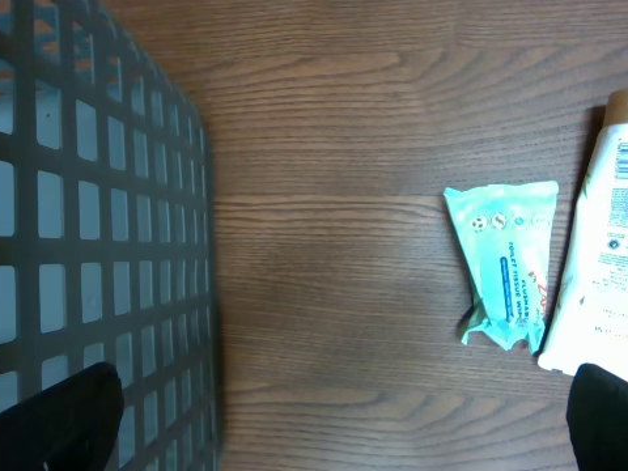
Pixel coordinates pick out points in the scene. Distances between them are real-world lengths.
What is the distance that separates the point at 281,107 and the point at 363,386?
249mm

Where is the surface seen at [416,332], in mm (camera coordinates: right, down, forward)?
(85, 80, 346)

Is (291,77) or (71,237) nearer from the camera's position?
(71,237)

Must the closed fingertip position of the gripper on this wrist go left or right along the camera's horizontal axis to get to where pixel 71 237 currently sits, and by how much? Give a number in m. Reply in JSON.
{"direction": "left", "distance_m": 0.105}

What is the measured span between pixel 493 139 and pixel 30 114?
0.308m

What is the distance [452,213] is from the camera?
320 mm

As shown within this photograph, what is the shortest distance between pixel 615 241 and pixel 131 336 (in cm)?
32.0

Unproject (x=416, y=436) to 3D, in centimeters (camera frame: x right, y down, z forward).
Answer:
(8.5, 16.5, 34.3)

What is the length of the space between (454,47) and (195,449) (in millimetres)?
374

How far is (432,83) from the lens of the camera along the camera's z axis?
34.9 cm

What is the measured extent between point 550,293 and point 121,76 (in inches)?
13.00

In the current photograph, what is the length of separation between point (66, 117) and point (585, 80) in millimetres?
358

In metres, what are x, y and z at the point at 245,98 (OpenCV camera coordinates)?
(-0.061, -0.122, 0.383)

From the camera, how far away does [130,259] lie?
0.754 ft

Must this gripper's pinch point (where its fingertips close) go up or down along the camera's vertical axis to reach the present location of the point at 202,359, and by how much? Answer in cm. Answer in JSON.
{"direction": "down", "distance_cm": 6.2}

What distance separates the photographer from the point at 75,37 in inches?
7.53

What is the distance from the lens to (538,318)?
295mm

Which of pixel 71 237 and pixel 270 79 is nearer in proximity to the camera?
pixel 71 237

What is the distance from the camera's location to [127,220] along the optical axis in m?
0.229

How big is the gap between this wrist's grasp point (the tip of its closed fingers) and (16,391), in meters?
0.119

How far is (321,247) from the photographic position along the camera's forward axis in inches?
14.35

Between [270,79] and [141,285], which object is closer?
[141,285]

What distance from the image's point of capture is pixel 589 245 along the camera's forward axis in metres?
0.300

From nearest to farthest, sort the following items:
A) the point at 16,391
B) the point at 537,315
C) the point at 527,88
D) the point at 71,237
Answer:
the point at 16,391 < the point at 71,237 < the point at 537,315 < the point at 527,88

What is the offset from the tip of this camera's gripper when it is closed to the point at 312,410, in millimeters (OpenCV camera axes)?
(-6, 115, 267)

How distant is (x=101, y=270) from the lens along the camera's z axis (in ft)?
0.661

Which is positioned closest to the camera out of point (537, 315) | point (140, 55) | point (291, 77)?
point (140, 55)
